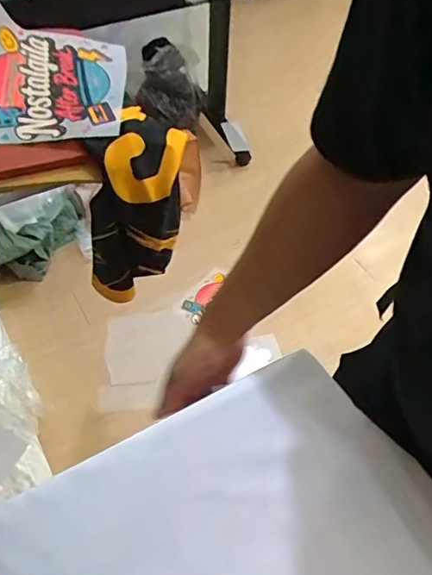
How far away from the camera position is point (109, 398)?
1385mm

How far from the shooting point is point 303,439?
1.580 feet

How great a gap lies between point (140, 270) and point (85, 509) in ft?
1.648

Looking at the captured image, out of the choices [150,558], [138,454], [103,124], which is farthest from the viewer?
[103,124]

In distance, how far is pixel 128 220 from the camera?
0.801 m

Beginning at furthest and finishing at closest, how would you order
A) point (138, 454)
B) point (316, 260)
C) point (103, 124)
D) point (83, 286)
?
point (83, 286) → point (103, 124) → point (316, 260) → point (138, 454)

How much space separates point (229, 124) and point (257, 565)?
187.9cm

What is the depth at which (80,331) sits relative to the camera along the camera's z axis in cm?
160.5

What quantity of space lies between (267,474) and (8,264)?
4.702 ft

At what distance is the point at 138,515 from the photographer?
1.428ft

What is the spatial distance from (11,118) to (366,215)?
1.869 feet

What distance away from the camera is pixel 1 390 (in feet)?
4.204

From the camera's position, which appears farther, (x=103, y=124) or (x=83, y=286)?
(x=83, y=286)

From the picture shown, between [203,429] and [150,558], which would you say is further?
[203,429]

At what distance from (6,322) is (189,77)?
1.184 meters

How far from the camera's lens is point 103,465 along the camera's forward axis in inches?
18.07

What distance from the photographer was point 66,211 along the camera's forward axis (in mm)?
1739

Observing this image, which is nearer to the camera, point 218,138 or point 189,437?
point 189,437

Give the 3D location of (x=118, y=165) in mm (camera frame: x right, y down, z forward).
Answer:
(-139, -174, 737)

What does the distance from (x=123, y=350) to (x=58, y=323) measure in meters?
0.245

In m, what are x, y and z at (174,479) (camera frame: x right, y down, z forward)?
(-0.038, 0.176, 0.453)

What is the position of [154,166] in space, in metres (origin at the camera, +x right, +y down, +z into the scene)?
(-0.093, -0.182, 0.781)

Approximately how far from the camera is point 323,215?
19.94 inches
